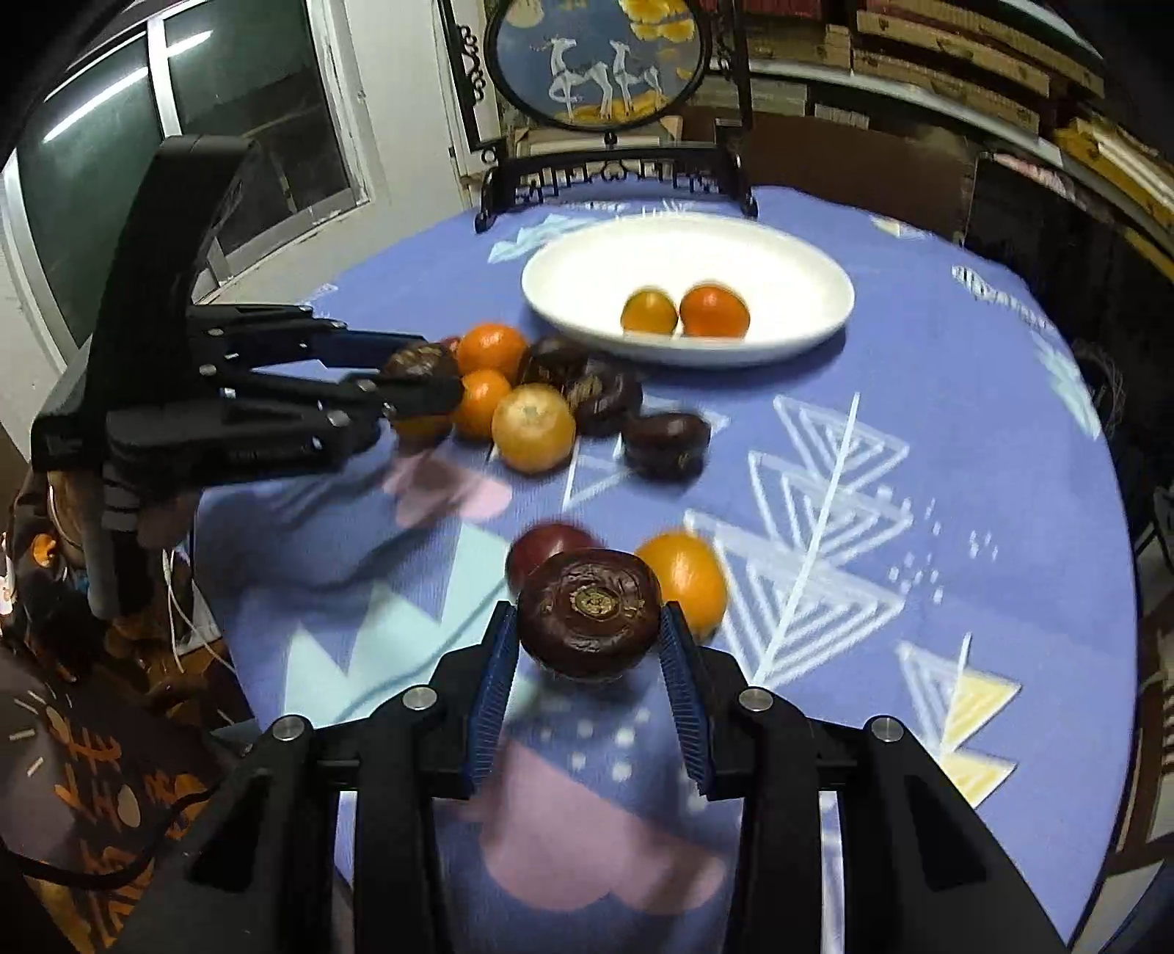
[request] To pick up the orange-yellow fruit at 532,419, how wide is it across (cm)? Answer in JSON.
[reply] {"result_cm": 3.9}
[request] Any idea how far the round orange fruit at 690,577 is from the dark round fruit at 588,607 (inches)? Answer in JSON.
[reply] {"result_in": 1.9}
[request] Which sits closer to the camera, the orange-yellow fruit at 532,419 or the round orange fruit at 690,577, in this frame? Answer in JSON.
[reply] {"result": "round orange fruit"}
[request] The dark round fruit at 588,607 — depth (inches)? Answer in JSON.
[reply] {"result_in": 4.6}
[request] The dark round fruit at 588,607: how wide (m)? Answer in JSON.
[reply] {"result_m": 0.038}
